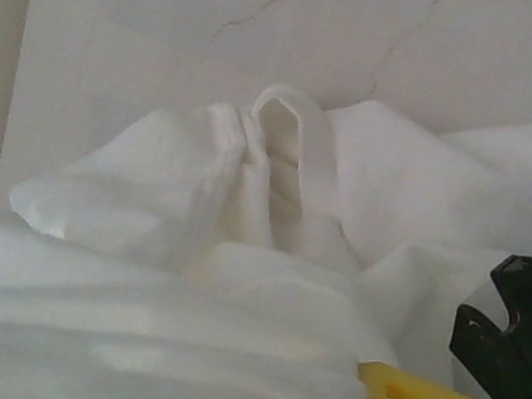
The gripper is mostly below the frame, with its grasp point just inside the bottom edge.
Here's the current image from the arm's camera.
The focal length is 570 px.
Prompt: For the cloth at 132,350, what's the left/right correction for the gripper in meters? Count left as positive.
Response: 0.031

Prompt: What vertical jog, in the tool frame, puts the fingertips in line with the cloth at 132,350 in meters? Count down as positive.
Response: -0.019

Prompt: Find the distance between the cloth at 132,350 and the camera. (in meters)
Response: 0.076

